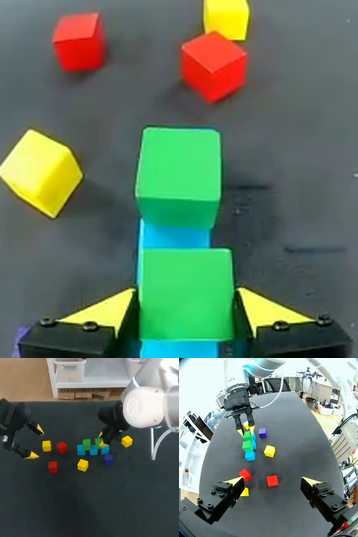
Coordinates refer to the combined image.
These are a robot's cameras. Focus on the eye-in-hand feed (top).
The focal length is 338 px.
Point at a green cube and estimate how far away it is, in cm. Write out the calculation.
Location: (185, 287)
Edge pixels: (138, 295), (233, 295)
Apparent size = 233 - 138 = 95 px
True size: about 2.8 cm
Depth = focal length * true size / apparent size = 338 * 2.8 / 95 = 10.0 cm
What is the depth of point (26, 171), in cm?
15.3
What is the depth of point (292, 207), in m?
0.180
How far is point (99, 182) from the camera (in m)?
0.185
